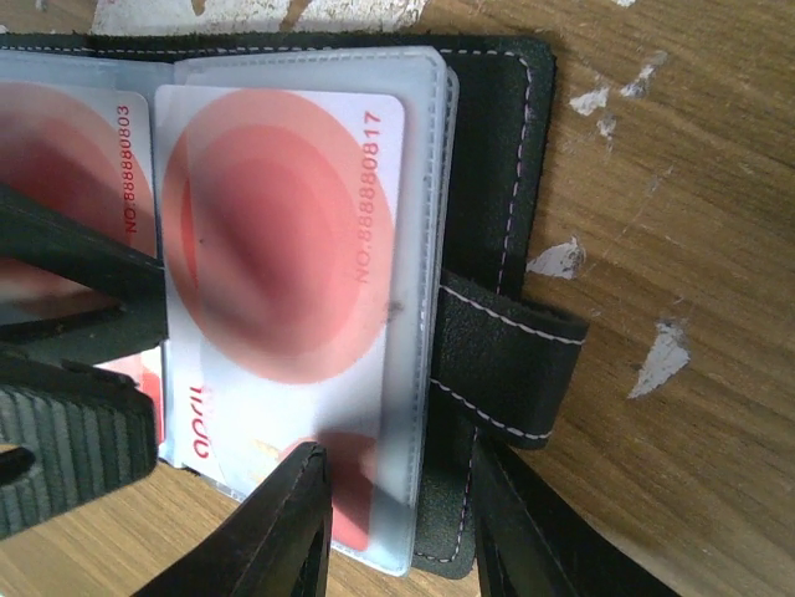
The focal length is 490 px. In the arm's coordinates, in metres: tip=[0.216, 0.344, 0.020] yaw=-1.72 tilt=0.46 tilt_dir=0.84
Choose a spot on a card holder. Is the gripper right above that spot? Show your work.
Card holder: pixel (506, 351)
Going straight down, the gripper lands at: (401, 467)
Error right in the picture ≈ 0.021 m
Error up in the picture ≈ 0.028 m
Picture right, in the arm's axes = (cos(yaw), sin(yaw)) = (cos(-1.72), sin(-1.72)) = (-0.149, -0.989)
Picture up, in the arm's axes = (-sin(yaw), cos(yaw)) = (0.989, -0.149)
Move = error right · picture right + error up · picture up = 0.021 · (-0.149, -0.989) + 0.028 · (0.989, -0.149) = (0.025, -0.025) m
New position = tip + move = (0.216, 0.344) + (0.025, -0.025) = (0.241, 0.319) m
Length of the move = √(0.025² + (-0.025)²) = 0.035 m
Lined up (within 0.02 m)? 0.035 ≥ 0.02, so no
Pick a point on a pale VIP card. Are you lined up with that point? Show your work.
Pale VIP card: pixel (277, 180)
Going straight down, the gripper lands at: (401, 467)
Error right in the picture ≈ -0.019 m
Error up in the picture ≈ 0.055 m
Picture right, in the arm's axes = (cos(yaw), sin(yaw)) = (cos(-1.72), sin(-1.72)) = (-0.149, -0.989)
Picture up, in the arm's axes = (-sin(yaw), cos(yaw)) = (0.989, -0.149)
Move = error right · picture right + error up · picture up = -0.019 · (-0.149, -0.989) + 0.055 · (0.989, -0.149) = (0.057, 0.011) m
New position = tip + move = (0.216, 0.344) + (0.057, 0.011) = (0.273, 0.355) m
Length of the move = √(0.057² + 0.011²) = 0.058 m
Lined up (within 0.02 m)? 0.058 ≥ 0.02, so no
